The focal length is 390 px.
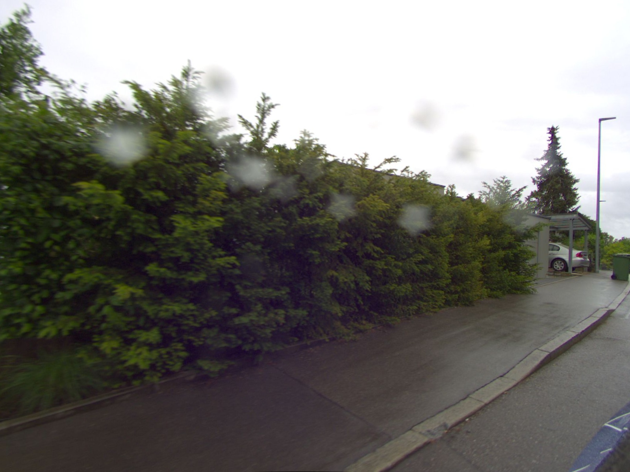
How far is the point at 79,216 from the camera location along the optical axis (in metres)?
3.48

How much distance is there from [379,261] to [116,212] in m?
3.44

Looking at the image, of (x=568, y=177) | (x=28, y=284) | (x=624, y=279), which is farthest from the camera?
(x=568, y=177)

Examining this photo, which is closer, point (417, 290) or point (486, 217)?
point (417, 290)

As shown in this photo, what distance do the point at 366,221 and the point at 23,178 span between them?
3.67 m

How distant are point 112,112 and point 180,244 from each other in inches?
60.0

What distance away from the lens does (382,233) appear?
20.0 feet

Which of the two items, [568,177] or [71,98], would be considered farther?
[568,177]

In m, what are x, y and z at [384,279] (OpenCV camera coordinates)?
(1.06, 0.64, 6.08)

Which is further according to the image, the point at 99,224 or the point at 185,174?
the point at 185,174

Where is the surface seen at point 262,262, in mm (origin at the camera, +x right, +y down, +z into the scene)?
(-585, 278, 4299)

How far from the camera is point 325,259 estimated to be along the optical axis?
16.5ft

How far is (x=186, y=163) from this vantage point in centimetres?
343

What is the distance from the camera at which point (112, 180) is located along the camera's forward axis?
11.1 feet

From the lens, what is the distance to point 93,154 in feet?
10.8

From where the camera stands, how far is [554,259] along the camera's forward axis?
65.1 feet

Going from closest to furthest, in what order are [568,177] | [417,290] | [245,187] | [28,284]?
[28,284] < [245,187] < [417,290] < [568,177]

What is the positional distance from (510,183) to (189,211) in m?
10.1

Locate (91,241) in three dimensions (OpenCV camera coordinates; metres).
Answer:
(-1.97, 0.05, 3.40)

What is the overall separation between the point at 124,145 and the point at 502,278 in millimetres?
8907

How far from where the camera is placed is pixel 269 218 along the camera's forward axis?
422 centimetres

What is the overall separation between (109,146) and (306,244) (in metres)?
2.32

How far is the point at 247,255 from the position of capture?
388 centimetres
